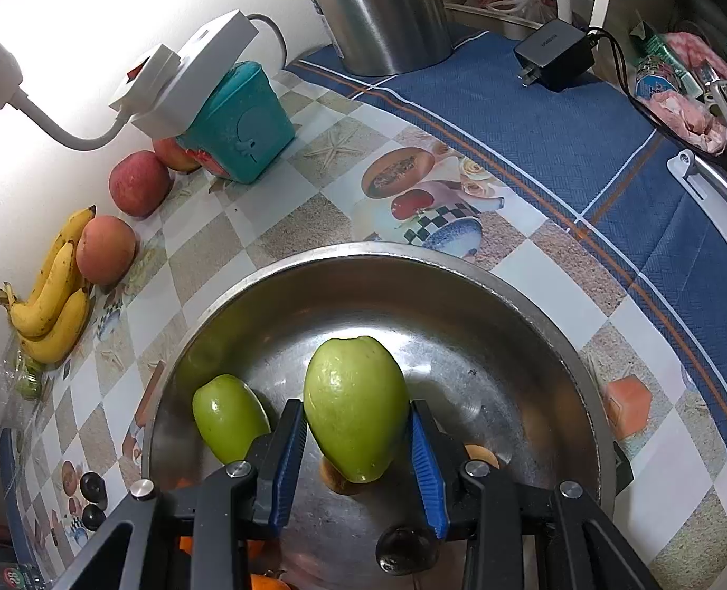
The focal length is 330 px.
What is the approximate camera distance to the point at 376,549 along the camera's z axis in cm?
10.6

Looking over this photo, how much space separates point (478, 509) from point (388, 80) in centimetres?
32.4

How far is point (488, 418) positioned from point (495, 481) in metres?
0.07

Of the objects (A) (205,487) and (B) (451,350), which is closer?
(A) (205,487)

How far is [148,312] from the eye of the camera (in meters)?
0.23

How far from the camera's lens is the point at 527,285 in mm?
148

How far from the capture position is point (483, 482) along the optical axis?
0.07 metres

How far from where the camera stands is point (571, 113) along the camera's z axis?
18.7 centimetres

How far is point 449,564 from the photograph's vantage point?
105 millimetres

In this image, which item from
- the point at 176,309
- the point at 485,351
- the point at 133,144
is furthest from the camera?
the point at 133,144

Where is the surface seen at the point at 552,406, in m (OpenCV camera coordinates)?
(0.076, 0.043, 0.108)

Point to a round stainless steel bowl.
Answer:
(529, 332)

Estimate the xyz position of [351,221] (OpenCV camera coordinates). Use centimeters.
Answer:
(-0.7, -4.5, 19.6)

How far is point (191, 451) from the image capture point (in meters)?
0.15

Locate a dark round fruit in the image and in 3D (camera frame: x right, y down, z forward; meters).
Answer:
(402,551), at (0.017, 0.102, 0.099)

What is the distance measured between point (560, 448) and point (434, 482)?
0.07 metres

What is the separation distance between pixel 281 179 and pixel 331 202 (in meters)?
0.06

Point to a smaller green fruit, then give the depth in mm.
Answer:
(228, 425), 133 mm

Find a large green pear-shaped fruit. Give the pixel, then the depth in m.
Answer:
(355, 412), 0.098 m

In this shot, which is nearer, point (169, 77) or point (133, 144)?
point (169, 77)

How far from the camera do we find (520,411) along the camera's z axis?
4.81 inches
